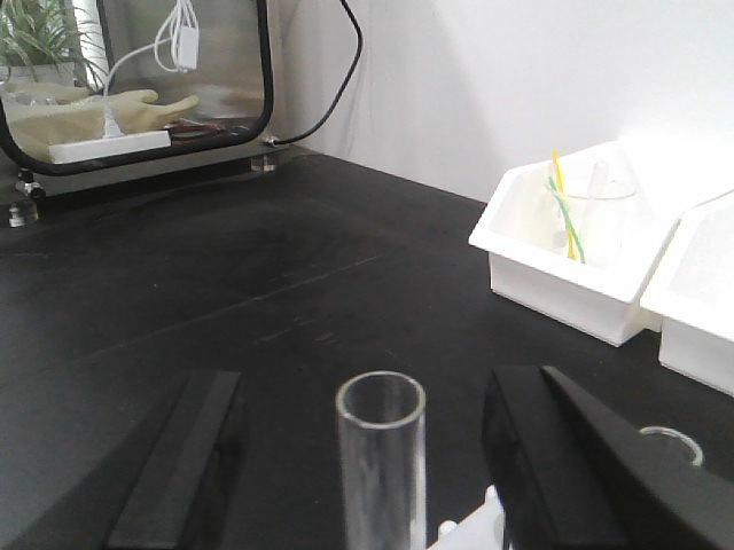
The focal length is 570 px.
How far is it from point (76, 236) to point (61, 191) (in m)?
0.08

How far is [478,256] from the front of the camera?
654 millimetres

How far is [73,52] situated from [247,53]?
24.4 cm

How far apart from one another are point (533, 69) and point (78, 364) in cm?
58.8

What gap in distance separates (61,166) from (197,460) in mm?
774

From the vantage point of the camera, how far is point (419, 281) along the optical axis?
0.59 m

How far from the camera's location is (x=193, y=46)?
85.4cm

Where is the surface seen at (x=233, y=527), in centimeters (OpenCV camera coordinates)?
(-7.3, 14.7, 31.1)

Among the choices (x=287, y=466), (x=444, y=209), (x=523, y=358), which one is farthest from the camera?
(x=444, y=209)

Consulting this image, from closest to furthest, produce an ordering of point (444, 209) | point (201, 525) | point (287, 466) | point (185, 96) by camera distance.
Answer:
point (201, 525) < point (287, 466) < point (444, 209) < point (185, 96)

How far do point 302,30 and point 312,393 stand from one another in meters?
0.81

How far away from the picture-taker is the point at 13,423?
1.275 ft

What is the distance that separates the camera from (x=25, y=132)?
772 millimetres

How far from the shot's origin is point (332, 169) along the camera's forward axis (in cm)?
100.9

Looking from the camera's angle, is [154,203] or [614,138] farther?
[154,203]

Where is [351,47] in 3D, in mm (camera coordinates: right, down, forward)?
(-26, -349, 948)

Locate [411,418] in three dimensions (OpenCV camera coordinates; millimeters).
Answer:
(9, 32, 112)

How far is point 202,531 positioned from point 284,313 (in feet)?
1.49

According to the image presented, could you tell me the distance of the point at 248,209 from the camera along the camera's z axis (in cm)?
81.1

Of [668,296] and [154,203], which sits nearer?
[668,296]

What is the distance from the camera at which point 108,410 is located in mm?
402

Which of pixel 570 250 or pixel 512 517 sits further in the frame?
pixel 570 250

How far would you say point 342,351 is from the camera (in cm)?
47.2
